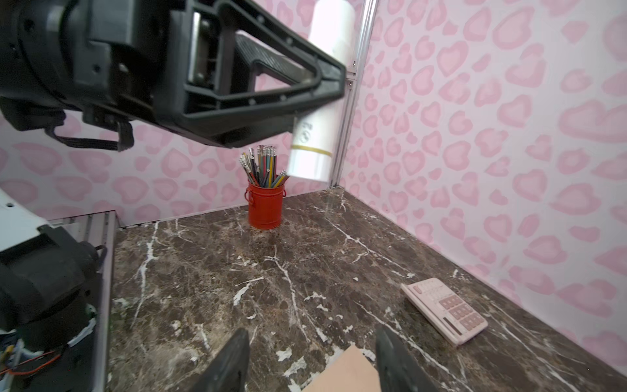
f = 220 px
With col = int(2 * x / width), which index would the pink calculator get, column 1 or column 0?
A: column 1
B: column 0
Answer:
A: column 1
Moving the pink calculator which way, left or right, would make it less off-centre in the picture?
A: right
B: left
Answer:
B: left
